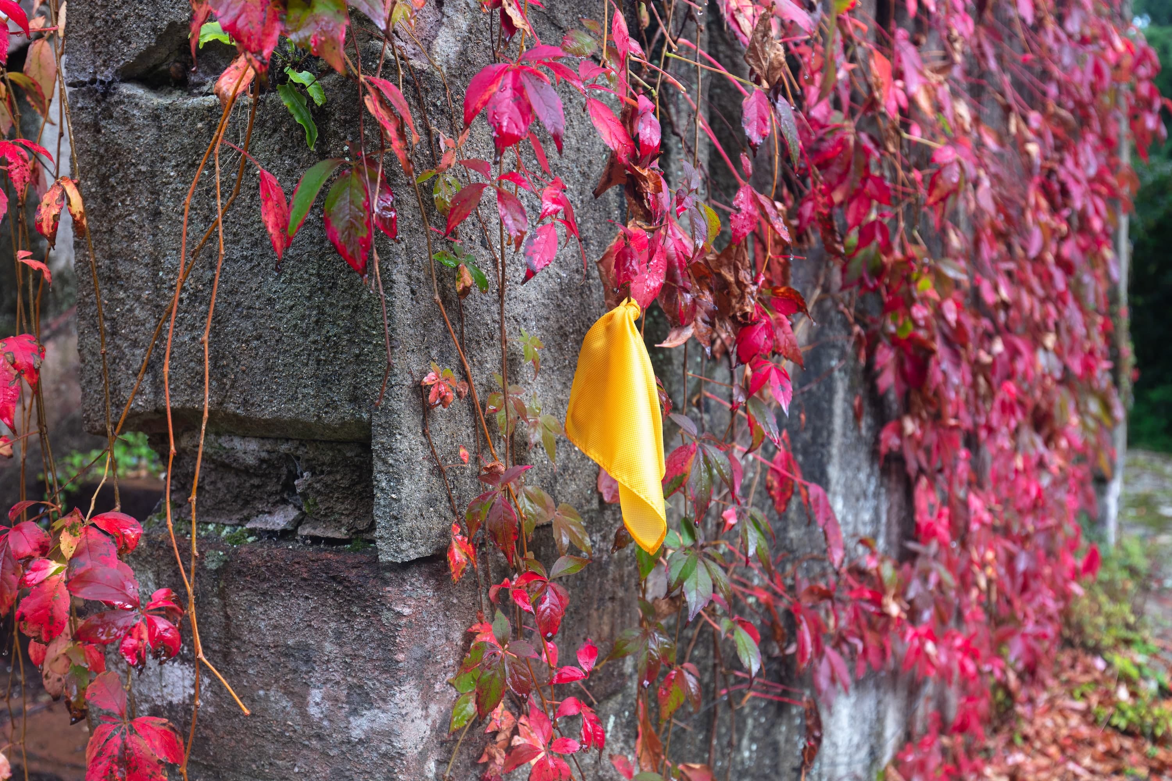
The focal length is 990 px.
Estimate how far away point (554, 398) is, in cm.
124.2
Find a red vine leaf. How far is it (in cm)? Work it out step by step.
Location: (349, 219)
Edge pixels: (351, 169), (360, 275)
Span in the image = sqrt((360 - 351)^2 + (275 - 169)^2) = 106 px
Physical span ≈ 10.1 cm
Distance from the camera = focal length * physical span / span in the image = 990 * 10.1 / 106 = 94.3 cm
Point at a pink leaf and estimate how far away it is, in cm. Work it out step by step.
Location: (274, 212)
Edge pixels: (267, 171), (280, 261)
Span in the image = sqrt((280 - 267)^2 + (261 - 171)^2) = 91 px
Physical span ≈ 9.0 cm
Distance from the camera = focal length * physical span / span in the image = 990 * 9.0 / 91 = 97.9 cm
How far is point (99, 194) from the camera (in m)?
1.154
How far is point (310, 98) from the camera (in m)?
1.051
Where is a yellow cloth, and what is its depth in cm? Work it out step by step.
Location: (622, 420)
Edge pixels: (604, 315), (648, 551)
Span in the image = sqrt((648 - 604)^2 + (551 - 315)^2) = 240 px
Physical span ≈ 26.2 cm
Distance from the camera = focal length * physical span / span in the image = 990 * 26.2 / 240 = 108.1 cm
